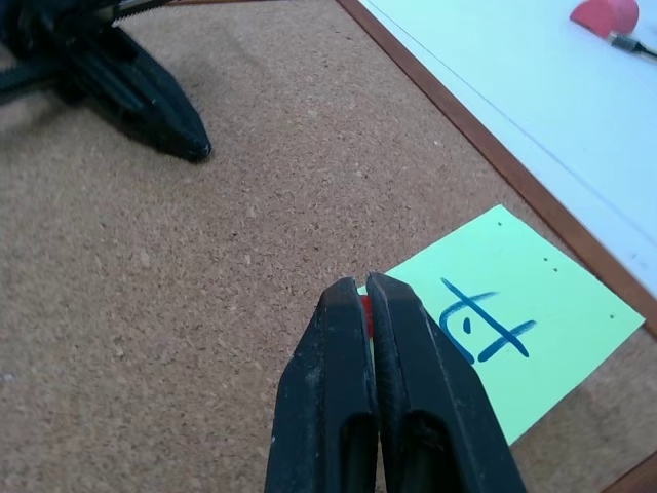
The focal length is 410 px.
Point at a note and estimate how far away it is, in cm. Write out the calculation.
Position in the image: (530, 318)
Opposite edges: (464, 225), (577, 383)
Apparent span = √((577 - 464)² + (383 - 225)²) = 194 px
Actual span ≈ 8.1 cm
Depth = focal length · actual span / apparent span = 410 · 8.1 / 194 = 17.1 cm
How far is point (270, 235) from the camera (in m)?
0.177
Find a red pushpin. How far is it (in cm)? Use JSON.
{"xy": [601, 15], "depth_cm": 41.9}
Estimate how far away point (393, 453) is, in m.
0.063
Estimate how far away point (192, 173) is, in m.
0.193
